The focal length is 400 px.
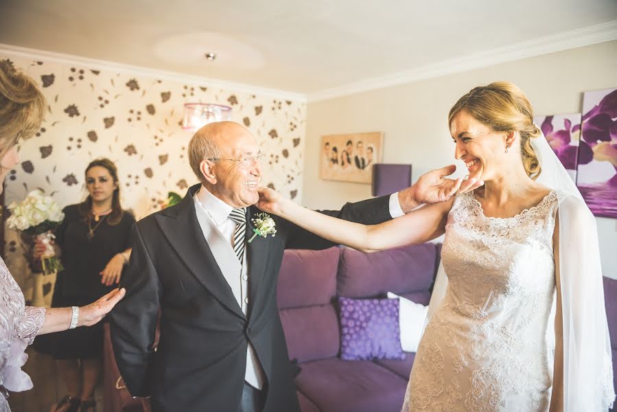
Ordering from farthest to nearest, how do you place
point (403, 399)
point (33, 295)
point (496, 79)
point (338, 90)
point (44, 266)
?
1. point (338, 90)
2. point (33, 295)
3. point (496, 79)
4. point (44, 266)
5. point (403, 399)

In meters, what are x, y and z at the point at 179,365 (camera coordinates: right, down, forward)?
(-0.46, 0.57, 1.41)

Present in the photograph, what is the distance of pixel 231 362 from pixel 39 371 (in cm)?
290

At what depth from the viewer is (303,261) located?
9.29 ft

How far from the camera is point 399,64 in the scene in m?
3.90

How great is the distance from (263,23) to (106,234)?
188 cm

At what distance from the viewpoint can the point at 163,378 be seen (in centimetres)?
141

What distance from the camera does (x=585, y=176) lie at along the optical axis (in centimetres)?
290

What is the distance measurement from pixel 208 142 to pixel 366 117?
3.49 metres

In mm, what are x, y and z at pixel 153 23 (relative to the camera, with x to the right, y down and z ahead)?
(-1161, -1364, 2975)

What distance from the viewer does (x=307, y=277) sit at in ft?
9.28

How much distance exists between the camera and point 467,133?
144cm

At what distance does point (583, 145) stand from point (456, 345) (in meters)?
2.30

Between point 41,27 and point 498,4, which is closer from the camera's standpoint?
point 498,4

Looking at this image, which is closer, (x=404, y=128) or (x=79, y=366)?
(x=79, y=366)

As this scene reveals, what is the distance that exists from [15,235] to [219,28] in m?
2.98

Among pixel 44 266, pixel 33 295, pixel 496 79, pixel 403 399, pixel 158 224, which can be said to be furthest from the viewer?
pixel 33 295

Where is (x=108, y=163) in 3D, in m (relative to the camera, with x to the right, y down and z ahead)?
(-1.52, -0.32, 3.00)

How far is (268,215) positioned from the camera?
1.54 m

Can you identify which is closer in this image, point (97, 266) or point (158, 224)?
point (158, 224)

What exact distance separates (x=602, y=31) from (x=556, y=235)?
2328 mm

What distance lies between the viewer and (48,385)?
123 inches

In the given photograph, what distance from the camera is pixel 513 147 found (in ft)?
4.74
